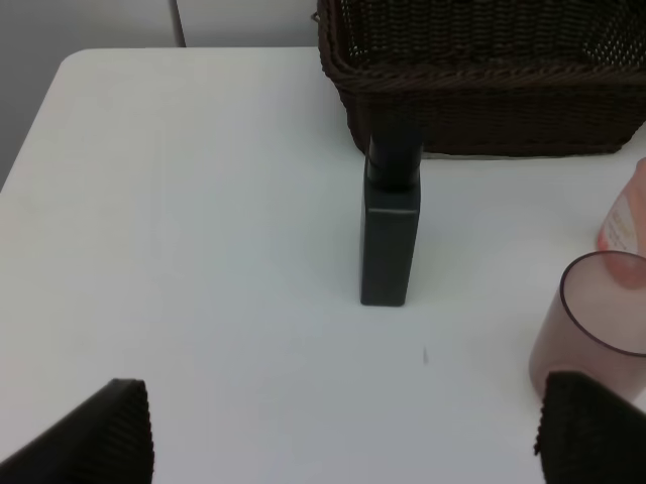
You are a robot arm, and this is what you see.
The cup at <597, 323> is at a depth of 37.4 cm.
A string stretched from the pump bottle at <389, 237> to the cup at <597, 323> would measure 13.5 cm.
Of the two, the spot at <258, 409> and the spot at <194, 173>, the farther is the spot at <194, 173>.
